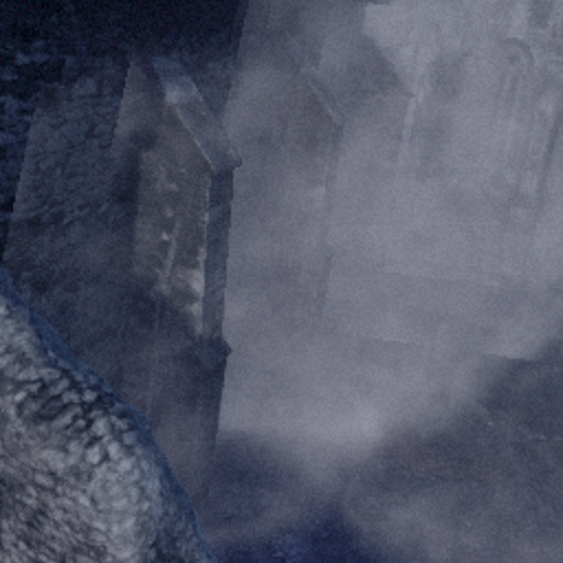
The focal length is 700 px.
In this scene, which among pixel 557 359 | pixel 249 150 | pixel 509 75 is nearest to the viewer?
pixel 249 150

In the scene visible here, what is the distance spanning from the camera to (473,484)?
37.0ft

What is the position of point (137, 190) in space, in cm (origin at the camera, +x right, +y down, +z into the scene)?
(-172, -116, 857)

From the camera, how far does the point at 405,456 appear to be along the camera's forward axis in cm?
1174

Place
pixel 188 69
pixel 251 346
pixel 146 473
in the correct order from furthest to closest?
pixel 251 346
pixel 188 69
pixel 146 473

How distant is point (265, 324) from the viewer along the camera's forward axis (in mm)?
13651

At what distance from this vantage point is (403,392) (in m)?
13.4

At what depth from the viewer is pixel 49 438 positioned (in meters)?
5.16

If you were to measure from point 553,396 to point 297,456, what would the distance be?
556cm

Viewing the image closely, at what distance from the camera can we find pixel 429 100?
1826 cm

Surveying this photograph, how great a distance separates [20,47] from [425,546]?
802 centimetres

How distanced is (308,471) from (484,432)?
11.2 feet

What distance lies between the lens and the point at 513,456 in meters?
12.0

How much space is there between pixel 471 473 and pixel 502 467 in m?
0.61

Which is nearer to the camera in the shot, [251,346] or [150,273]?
[150,273]

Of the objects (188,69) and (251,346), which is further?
(251,346)

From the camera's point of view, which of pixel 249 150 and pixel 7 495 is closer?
pixel 7 495

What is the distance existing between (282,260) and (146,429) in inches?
302

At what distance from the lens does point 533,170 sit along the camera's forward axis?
17356 millimetres

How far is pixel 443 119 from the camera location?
1883 cm

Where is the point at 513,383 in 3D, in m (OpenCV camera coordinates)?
(4.61, 1.91, 14.17)

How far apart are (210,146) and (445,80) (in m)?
12.0

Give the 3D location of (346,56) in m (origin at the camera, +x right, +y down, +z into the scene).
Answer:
(1.48, -5.10, 15.11)
